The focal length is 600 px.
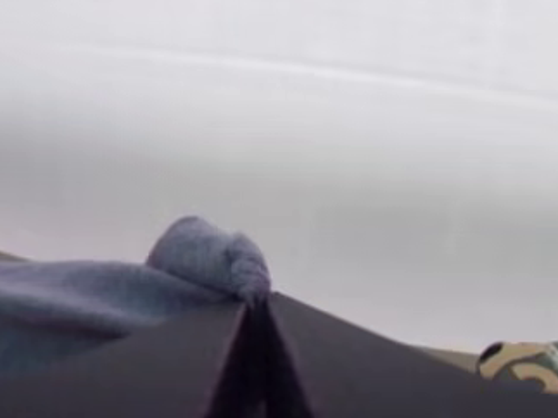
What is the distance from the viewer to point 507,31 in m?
0.43

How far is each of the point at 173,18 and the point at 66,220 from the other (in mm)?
252

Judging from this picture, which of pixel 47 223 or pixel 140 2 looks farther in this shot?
pixel 47 223

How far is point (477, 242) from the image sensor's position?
521mm

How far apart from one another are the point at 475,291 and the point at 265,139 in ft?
0.81

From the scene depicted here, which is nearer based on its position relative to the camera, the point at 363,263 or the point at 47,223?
the point at 363,263

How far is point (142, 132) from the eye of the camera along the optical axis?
53.7 centimetres

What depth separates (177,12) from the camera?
1.571 feet

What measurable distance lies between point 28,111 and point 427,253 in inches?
16.16

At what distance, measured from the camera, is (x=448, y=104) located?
0.47 metres

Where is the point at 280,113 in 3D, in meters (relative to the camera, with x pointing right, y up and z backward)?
(0.002, 0.082, -0.503)

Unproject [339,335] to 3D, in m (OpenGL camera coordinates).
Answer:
(0.008, -0.016, -0.074)

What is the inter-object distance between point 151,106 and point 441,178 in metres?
0.27

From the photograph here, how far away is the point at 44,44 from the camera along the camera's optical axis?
51.5 centimetres

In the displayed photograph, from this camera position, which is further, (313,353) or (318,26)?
(318,26)

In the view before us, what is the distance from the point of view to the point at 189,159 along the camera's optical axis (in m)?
0.54

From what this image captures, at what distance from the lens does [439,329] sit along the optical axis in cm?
56.8

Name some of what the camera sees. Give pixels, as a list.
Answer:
- fabric (209, 259)
